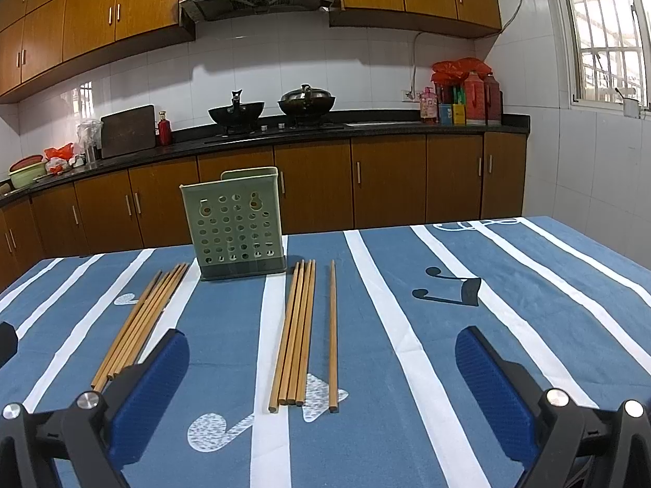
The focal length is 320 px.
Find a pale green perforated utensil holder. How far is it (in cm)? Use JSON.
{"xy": [234, 219], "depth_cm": 41.7}
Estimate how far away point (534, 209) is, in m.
1.702
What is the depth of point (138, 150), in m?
1.781
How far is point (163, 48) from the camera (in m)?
1.632
